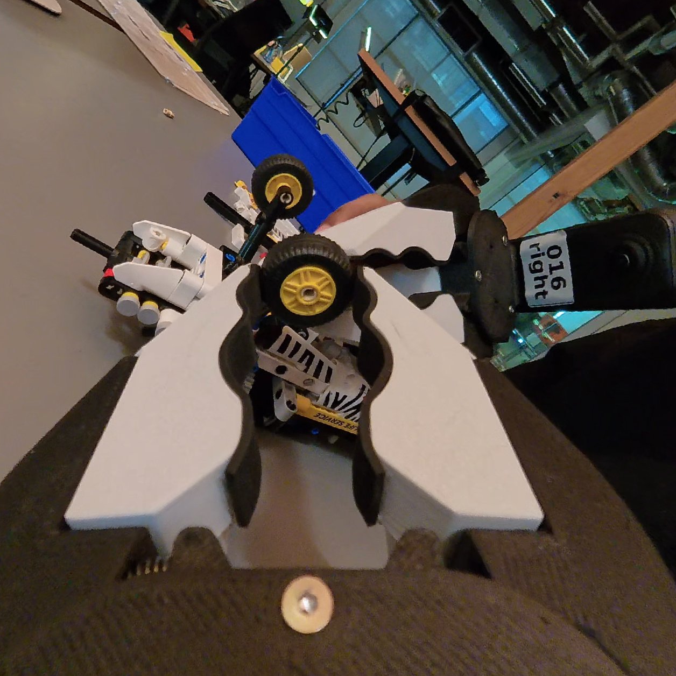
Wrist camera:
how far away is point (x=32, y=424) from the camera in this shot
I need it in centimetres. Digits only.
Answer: 13
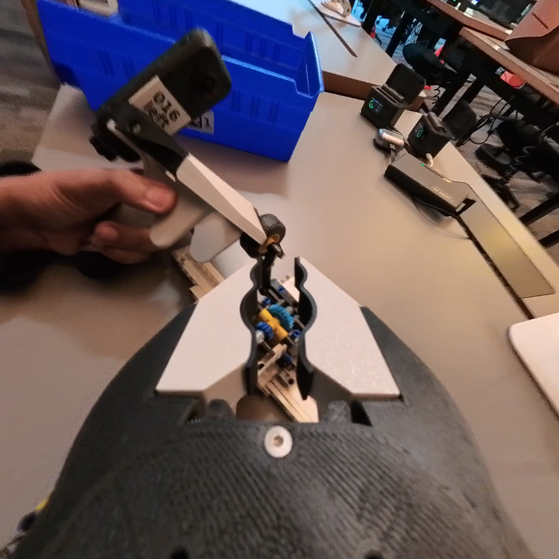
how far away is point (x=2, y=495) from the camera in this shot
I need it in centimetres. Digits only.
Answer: 13
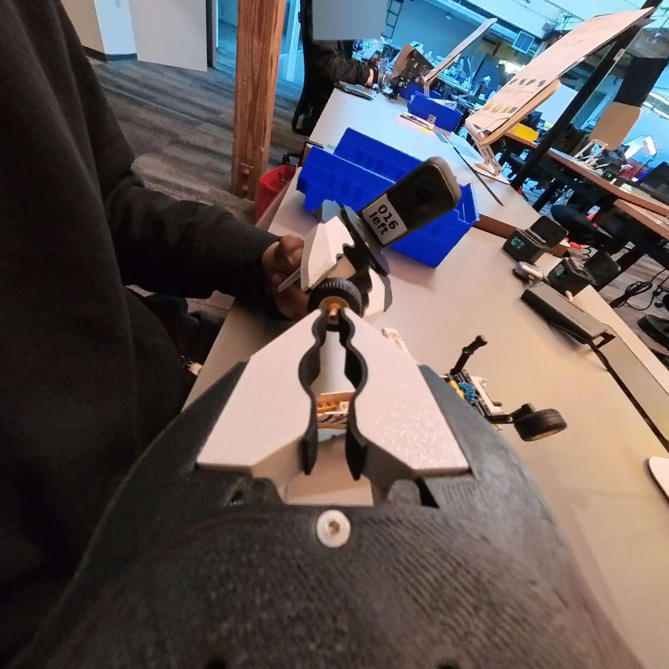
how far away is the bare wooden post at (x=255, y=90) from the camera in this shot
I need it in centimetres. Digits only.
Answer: 147
